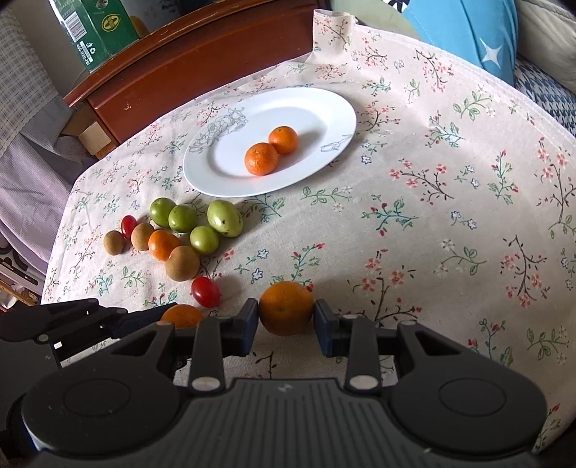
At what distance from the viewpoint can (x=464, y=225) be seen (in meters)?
0.173

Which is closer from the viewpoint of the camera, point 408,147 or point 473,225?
point 473,225

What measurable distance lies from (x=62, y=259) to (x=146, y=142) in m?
0.242

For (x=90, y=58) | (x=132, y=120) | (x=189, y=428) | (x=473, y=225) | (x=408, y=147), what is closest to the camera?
(x=189, y=428)

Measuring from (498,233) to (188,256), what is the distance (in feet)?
0.819

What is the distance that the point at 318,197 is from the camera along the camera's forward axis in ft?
0.755

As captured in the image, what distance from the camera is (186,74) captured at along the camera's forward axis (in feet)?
1.207

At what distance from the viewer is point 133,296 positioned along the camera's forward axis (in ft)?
0.746

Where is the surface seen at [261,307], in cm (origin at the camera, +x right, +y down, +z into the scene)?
(-1.2, 3.5, 13.8)

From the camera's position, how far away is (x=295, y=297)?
0.136 m

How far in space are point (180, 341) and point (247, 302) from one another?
5.1 cm

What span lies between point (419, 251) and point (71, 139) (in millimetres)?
744

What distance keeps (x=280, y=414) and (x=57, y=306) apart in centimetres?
18.2

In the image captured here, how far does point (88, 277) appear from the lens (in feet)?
0.868

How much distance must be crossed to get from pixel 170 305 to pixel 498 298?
236 millimetres

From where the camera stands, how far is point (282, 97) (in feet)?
1.076

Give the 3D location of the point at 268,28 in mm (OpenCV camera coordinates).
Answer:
(-26, -348, 336)

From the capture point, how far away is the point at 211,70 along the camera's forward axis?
0.376 meters

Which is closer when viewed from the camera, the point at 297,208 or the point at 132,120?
the point at 297,208

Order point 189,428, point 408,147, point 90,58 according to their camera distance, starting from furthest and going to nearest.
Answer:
point 90,58 → point 408,147 → point 189,428

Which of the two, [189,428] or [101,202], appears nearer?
[189,428]

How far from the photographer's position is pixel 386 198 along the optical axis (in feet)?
0.682

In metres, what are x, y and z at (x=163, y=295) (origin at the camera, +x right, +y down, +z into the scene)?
(-0.108, 0.048, 0.219)
